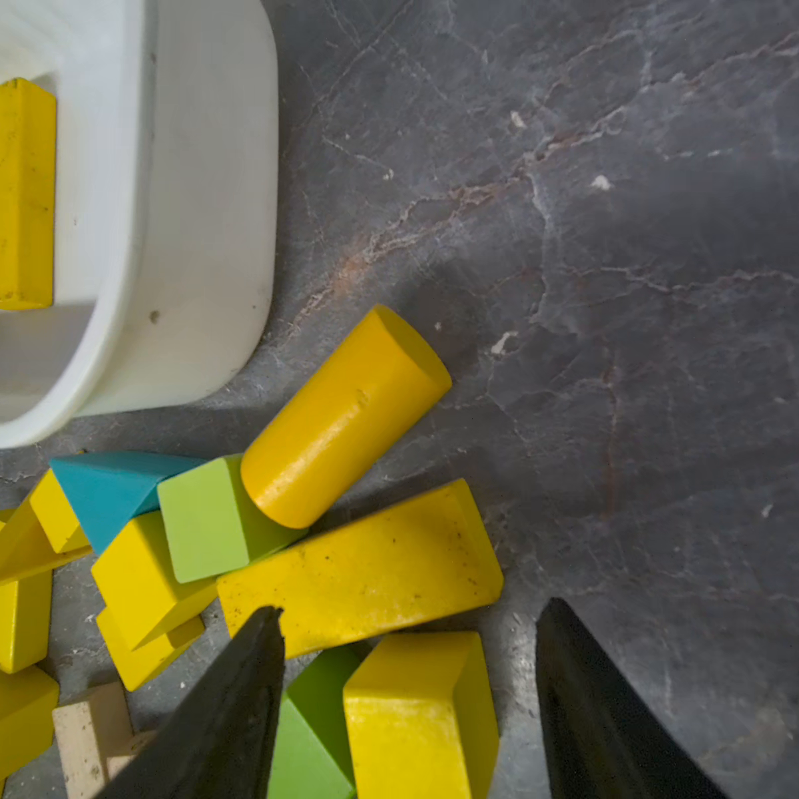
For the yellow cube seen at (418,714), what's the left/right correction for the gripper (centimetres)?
For the yellow cube seen at (418,714): 0.3 centimeters right.
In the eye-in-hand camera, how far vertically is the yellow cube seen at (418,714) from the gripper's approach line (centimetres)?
Shift 2.4 centimeters down to line up.
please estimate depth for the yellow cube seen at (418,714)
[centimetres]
The depth is 10.5 centimeters.
